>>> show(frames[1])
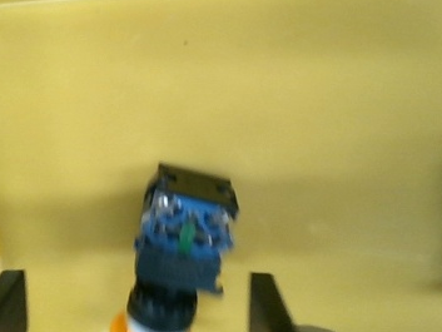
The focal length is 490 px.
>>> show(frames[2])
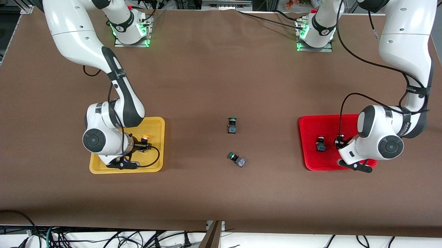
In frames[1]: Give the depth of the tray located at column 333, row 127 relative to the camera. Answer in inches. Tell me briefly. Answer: I'd estimate 8.3 inches.
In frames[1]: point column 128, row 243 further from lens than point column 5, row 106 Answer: yes
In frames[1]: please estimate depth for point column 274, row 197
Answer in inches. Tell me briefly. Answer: 8.8 inches from the camera.
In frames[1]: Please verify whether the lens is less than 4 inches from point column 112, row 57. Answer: no
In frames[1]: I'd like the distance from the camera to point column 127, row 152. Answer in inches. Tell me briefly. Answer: About 8.3 inches.
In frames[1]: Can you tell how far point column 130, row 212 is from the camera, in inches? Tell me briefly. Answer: Roughly 8.7 inches.
